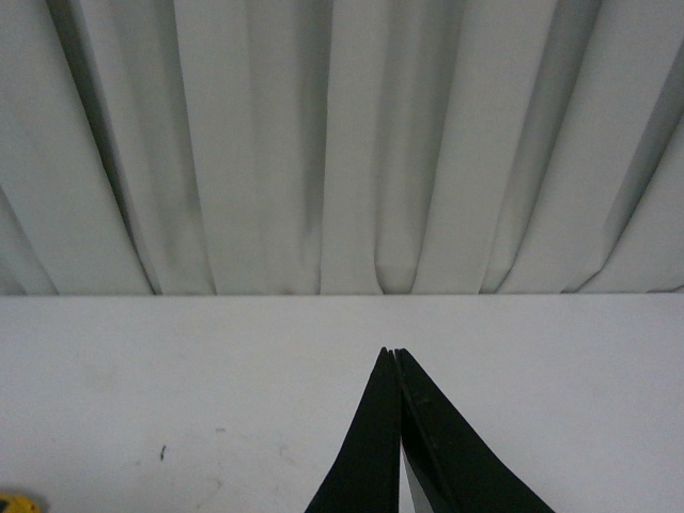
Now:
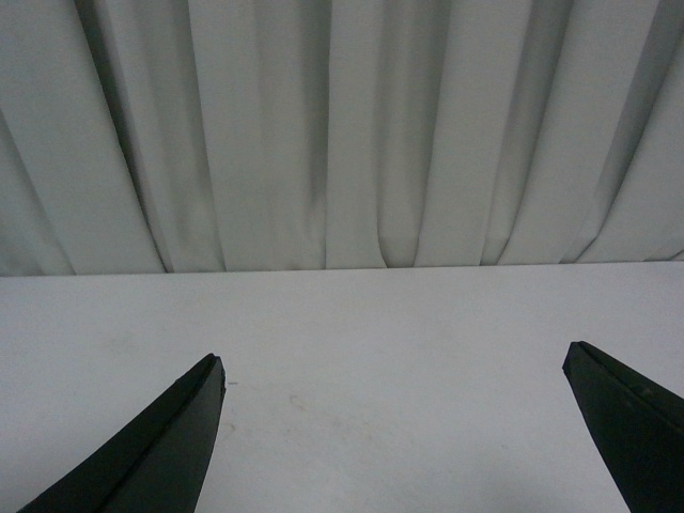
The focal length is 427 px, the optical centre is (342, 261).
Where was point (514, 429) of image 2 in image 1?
hidden
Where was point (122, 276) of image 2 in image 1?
[107, 297]
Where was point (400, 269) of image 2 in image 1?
[397, 296]
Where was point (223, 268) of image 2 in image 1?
[214, 292]
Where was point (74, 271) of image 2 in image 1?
[57, 291]
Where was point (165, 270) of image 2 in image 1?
[152, 292]
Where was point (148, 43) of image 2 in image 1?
[131, 63]
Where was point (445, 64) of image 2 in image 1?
[453, 95]
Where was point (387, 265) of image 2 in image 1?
[384, 292]
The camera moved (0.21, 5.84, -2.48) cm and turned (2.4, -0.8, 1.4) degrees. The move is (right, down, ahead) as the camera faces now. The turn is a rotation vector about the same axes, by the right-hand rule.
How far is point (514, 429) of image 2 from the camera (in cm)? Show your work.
Same point in image 1: hidden, so can't triangulate
Depth by eye ≈ 38.7 cm
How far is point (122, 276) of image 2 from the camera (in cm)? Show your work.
Same point in image 1: (107, 297)
Lens distortion: small
Corrected for the turn = (107, 297) rotated by (-2.4, 0.8, -1.4) degrees = (115, 320)
Disparity in y = 320 - 276 = 44 px
Pixels from centre = 320 - 261 = 59 px
Depth = (focal length · move down - pixels from centre · move ahead) / disparity = (427 · 5.84 - 59 · (-2.48)) / 44 = (2493.68 - (-146.32)) / 44 = 2640 / 44 = 60.0 cm
